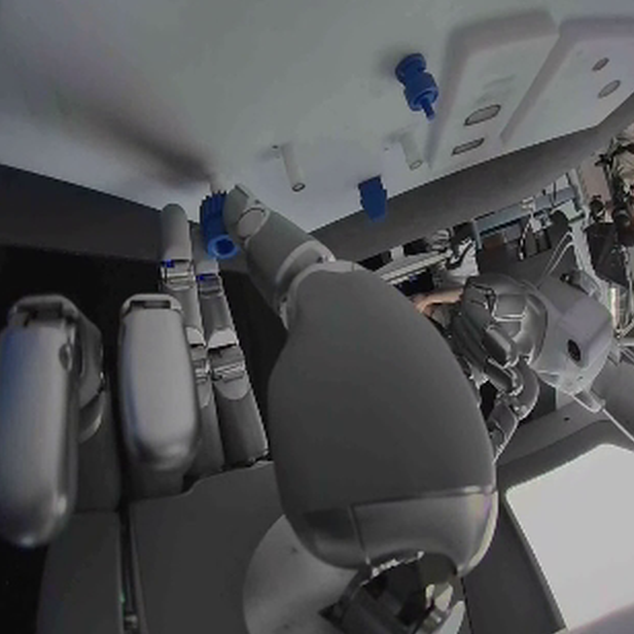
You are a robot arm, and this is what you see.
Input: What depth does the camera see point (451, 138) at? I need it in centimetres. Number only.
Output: 15.1
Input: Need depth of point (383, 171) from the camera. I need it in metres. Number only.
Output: 0.191
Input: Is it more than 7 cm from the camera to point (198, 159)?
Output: yes
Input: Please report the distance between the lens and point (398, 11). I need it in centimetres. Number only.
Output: 6.9
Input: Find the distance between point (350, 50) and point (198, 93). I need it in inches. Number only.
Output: 2.2
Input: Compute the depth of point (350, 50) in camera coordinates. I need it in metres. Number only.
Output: 0.081
